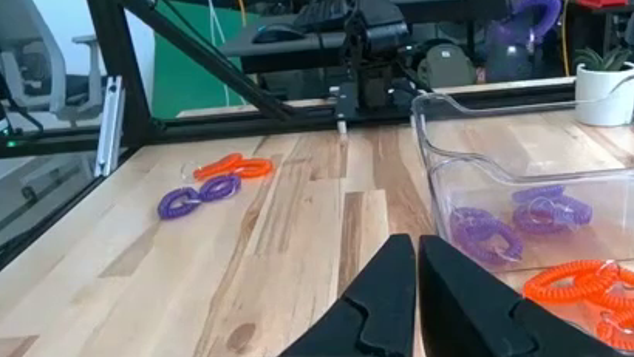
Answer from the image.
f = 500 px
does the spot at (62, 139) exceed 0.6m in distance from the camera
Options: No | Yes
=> Yes
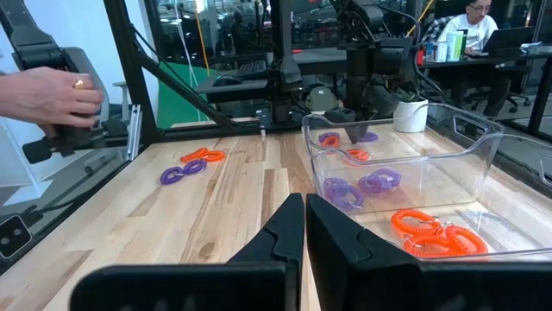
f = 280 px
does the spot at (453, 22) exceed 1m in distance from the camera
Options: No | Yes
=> Yes
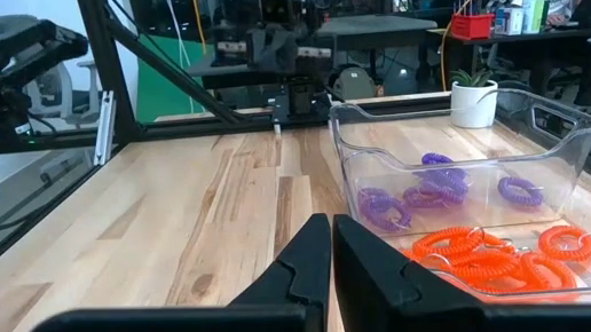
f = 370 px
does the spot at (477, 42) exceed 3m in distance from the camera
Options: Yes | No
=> No
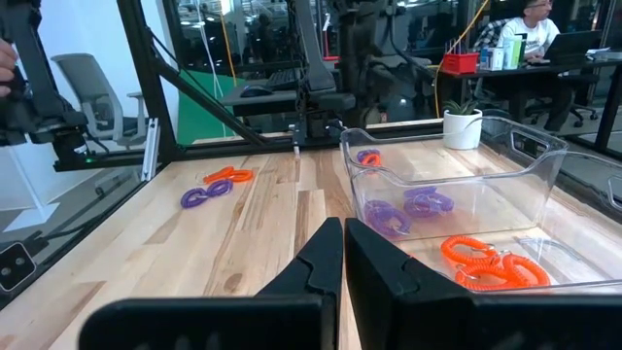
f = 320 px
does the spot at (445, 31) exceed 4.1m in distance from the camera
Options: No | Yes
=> No
